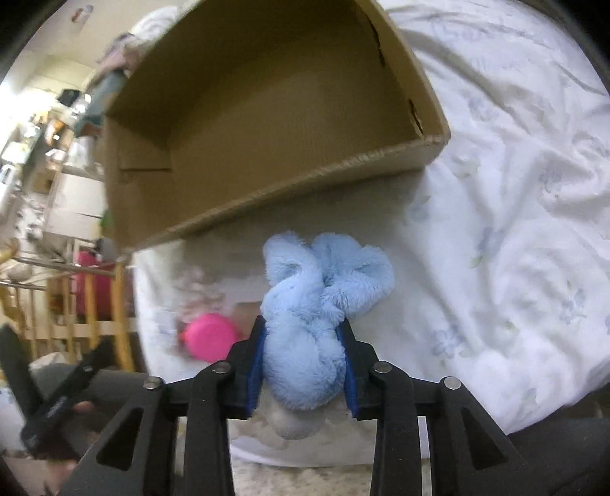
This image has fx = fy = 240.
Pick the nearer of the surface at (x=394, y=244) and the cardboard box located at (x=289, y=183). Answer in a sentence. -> Comparing the surface at (x=394, y=244) and the cardboard box located at (x=289, y=183), the smaller distance from the camera belongs to the cardboard box located at (x=289, y=183).
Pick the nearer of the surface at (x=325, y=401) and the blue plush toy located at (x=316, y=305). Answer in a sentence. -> Comparing the surface at (x=325, y=401) and the blue plush toy located at (x=316, y=305), the smaller distance from the camera belongs to the surface at (x=325, y=401).
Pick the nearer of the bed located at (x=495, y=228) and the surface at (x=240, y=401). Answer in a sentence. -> Comparing the bed located at (x=495, y=228) and the surface at (x=240, y=401), the smaller distance from the camera belongs to the surface at (x=240, y=401).
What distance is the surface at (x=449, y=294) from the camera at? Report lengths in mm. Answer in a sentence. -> Along the camera's viewing axis, the surface at (x=449, y=294) is 128 mm out.
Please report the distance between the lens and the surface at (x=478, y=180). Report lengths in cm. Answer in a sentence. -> From where the picture was taken, the surface at (x=478, y=180) is about 12 cm away.
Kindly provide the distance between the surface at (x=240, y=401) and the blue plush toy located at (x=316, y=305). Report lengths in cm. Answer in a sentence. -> A straight line from the surface at (x=240, y=401) to the blue plush toy located at (x=316, y=305) would be 6 cm long.
